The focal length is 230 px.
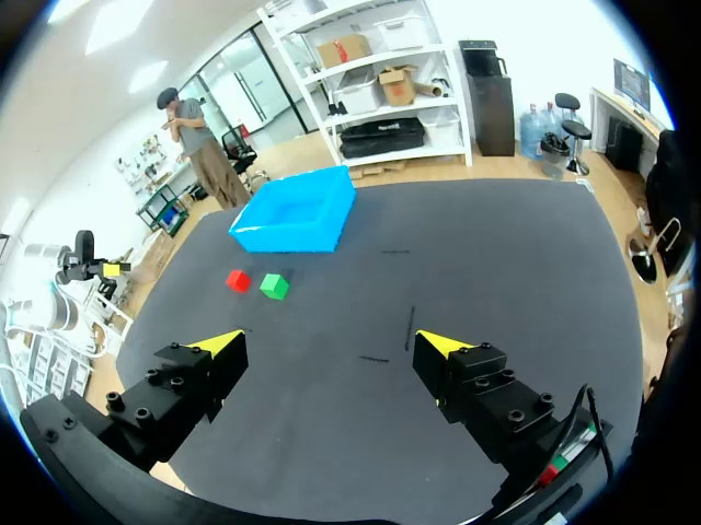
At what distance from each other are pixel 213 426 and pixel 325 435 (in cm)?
19.2

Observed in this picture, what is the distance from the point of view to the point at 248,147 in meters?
2.429

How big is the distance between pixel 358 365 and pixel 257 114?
4234 mm

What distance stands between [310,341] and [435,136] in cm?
171.3

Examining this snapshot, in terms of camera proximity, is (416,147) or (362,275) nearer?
(362,275)

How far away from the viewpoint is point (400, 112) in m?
1.726

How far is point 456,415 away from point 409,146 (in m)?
1.890

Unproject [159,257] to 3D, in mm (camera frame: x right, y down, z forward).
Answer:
(-2584, 36, 2625)

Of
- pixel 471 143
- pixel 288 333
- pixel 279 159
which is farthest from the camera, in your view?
pixel 279 159

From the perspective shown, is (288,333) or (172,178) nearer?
(288,333)

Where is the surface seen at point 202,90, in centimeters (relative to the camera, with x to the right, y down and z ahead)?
(-258.6, -313.9, 298.7)

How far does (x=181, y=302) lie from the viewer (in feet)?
1.571

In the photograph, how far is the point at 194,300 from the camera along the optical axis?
46.4cm

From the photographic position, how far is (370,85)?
126.6 cm

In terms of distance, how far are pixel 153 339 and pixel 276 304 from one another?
0.407 m

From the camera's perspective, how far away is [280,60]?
2.514 m

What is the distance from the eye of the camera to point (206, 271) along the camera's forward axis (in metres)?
0.517

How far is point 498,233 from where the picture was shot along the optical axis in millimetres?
286

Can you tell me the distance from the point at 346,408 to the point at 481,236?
295 mm

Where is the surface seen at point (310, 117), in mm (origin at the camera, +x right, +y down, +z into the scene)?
(-439, -2176, 3187)

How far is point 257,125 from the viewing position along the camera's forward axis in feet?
11.398

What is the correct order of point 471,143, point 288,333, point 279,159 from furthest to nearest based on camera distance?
point 279,159 > point 471,143 > point 288,333

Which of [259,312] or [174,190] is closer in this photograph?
[259,312]
